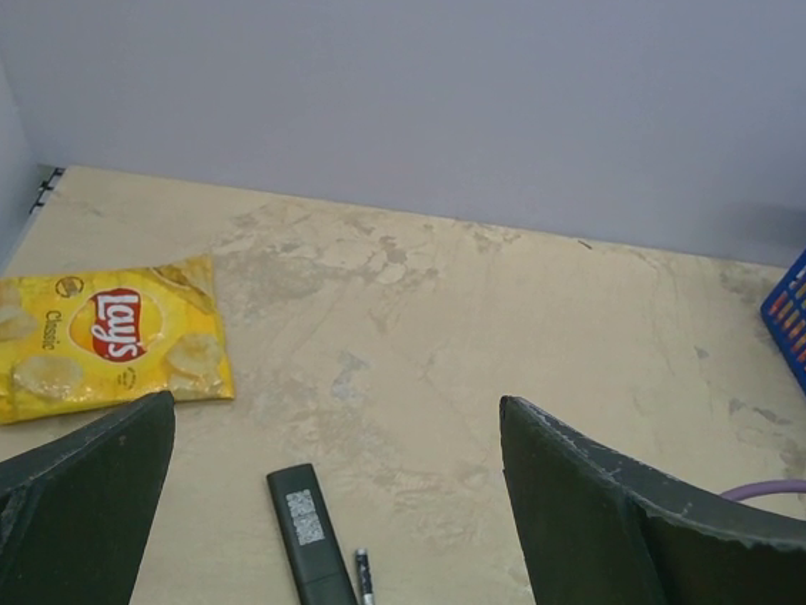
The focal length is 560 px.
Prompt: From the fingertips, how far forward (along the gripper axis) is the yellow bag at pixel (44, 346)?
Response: ~0.212 meters.

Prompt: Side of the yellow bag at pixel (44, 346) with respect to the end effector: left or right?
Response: Left.

